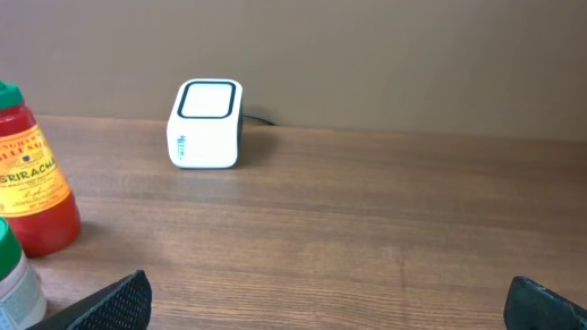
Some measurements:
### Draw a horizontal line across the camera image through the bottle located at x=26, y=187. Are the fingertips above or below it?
The fingertips appear below the bottle located at x=26, y=187 in the camera image.

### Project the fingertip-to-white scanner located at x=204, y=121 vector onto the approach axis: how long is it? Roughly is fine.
The remaining forward travel before the fingers are even with the white scanner located at x=204, y=121 is 382 millimetres.

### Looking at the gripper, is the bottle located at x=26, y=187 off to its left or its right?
With respect to the fingers, the bottle located at x=26, y=187 is located on the left.

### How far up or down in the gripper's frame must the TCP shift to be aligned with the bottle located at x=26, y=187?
The gripper's vertical error to the bottle located at x=26, y=187, expressed in its own frame, is 79 millimetres down.

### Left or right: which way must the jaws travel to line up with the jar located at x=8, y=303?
Horizontally, the jar located at x=8, y=303 is offset from the gripper to the left.

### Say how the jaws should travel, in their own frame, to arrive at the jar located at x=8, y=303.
In the tool frame, the offset from the fingertips to the jar located at x=8, y=303 is 216 millimetres left, 119 millimetres down and 109 millimetres forward.

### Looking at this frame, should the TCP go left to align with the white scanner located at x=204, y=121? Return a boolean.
True

